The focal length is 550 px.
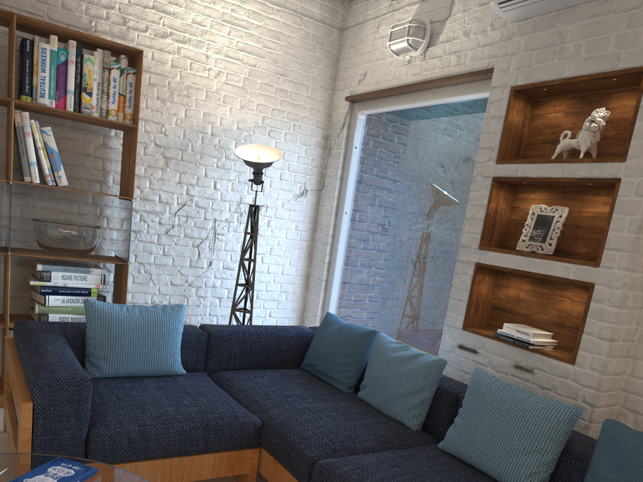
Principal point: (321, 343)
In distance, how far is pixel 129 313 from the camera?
9.34 ft

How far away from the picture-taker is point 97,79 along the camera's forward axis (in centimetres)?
320

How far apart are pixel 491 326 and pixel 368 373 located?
74 centimetres

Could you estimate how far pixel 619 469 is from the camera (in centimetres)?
187

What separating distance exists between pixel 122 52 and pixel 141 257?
4.23 feet

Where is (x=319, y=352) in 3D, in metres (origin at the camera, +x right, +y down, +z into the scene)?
(-0.01, 0.06, 3.36)

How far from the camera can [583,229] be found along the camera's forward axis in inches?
102

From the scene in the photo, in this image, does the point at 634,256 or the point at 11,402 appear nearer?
the point at 634,256

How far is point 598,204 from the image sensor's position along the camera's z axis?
2537 millimetres

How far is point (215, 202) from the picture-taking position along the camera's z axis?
4.08 meters

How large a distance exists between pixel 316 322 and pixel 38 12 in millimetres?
2760

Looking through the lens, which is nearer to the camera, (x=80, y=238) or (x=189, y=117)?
(x=80, y=238)

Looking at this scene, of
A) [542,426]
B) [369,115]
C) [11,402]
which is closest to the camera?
[542,426]

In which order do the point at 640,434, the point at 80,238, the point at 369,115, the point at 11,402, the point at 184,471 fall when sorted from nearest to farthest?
1. the point at 640,434
2. the point at 184,471
3. the point at 11,402
4. the point at 80,238
5. the point at 369,115

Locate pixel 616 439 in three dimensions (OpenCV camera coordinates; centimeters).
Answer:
(103, 34, 191)

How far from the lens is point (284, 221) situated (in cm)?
442

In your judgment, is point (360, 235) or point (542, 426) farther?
point (360, 235)

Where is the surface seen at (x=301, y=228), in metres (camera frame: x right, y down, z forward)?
(-0.16, -0.95, 4.52)

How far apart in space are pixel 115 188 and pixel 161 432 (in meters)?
2.06

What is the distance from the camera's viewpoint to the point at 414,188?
3722 millimetres

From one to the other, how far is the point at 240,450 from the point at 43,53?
243 centimetres

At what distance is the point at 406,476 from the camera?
2.17 meters

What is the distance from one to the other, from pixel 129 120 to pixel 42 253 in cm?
97
